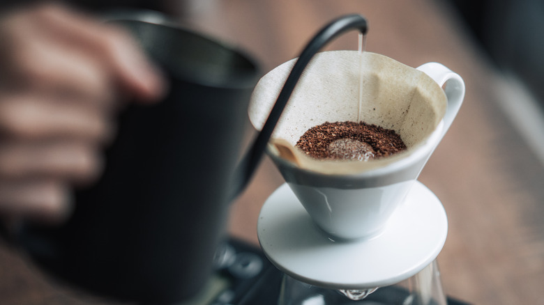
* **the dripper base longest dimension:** 10.8 centimetres
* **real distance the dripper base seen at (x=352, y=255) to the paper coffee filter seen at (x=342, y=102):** 9.0 centimetres
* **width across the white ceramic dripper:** 10.9 centimetres
